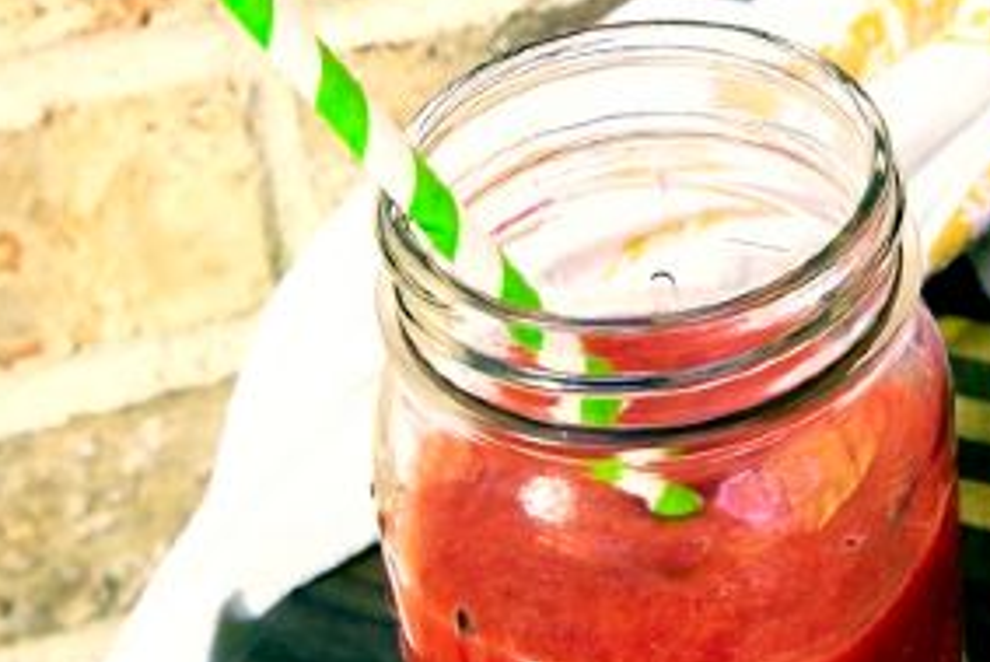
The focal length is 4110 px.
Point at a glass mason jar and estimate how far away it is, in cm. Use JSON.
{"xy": [673, 453], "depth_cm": 55.6}
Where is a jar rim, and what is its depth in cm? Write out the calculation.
Position in the image: (673, 338)
Opposite edges: (386, 288), (904, 197)
Size in the image = √((904 − 386)² + (288 − 197)²) = 526 px
Physical size ≈ 7.1 cm
Distance = focal length × physical size ÷ size in the image = 4110 × 7.1 ÷ 526 = 55.5 cm
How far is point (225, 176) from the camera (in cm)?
80.6
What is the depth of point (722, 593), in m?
0.56
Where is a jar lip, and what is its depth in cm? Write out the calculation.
Position in the image: (652, 47)
Opposite edges: (379, 201), (883, 138)
Size in the image = √((883 − 379)² + (201 − 138)²) = 508 px
Physical size ≈ 7.5 cm
Distance = focal length × physical size ÷ size in the image = 4110 × 7.5 ÷ 508 = 60.7 cm
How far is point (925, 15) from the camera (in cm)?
76.8
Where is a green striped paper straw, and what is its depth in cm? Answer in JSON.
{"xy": [369, 141], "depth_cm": 54.0}
